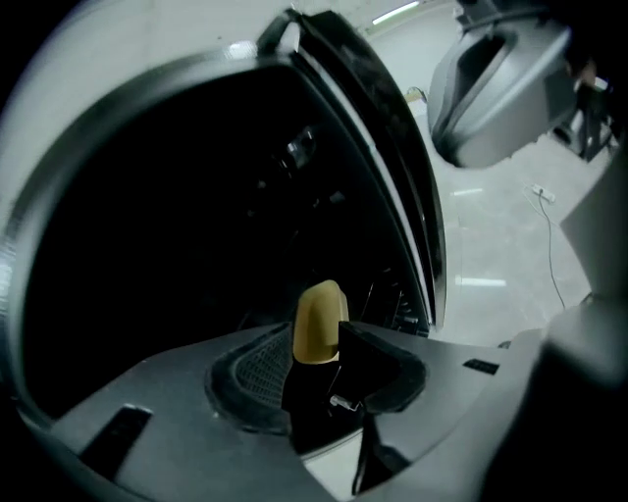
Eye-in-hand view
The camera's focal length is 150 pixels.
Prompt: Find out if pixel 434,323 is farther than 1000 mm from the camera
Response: No

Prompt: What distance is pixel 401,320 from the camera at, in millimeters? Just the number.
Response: 545

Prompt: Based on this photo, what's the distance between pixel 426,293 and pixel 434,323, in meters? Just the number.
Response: 0.386

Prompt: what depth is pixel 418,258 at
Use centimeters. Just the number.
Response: 26.5

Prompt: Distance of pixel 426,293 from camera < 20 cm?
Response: No

